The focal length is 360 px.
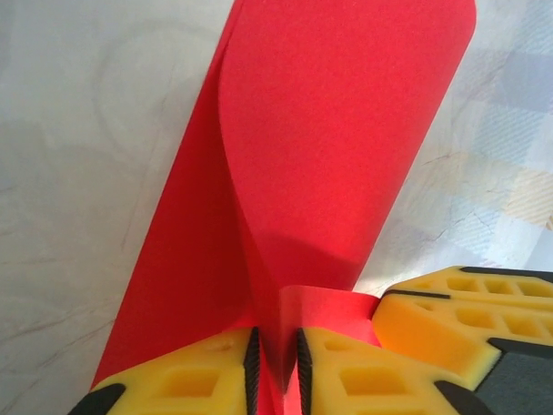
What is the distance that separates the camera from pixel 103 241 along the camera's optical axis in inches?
2.54

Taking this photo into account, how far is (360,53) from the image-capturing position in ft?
0.307

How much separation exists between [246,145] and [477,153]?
0.525 feet

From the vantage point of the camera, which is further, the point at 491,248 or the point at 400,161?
the point at 491,248

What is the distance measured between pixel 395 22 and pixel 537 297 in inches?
3.96

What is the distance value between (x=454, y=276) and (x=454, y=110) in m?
0.068

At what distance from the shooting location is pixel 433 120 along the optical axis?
13.8 cm

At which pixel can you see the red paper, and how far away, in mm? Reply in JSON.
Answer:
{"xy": [335, 126], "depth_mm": 98}

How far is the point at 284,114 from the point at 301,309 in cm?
5.1

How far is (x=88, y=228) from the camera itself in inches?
2.43

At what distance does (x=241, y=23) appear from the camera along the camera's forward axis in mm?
67

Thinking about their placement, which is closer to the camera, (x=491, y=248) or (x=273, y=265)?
(x=273, y=265)

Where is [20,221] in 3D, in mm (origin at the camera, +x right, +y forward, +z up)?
(-39, 54, -2)

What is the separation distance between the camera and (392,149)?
12.4 centimetres

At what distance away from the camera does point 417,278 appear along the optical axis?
5.39 inches

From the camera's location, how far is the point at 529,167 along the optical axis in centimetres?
29.7

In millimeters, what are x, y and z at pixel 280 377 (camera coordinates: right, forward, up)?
(1, 87, -42)

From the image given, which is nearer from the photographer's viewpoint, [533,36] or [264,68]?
[264,68]
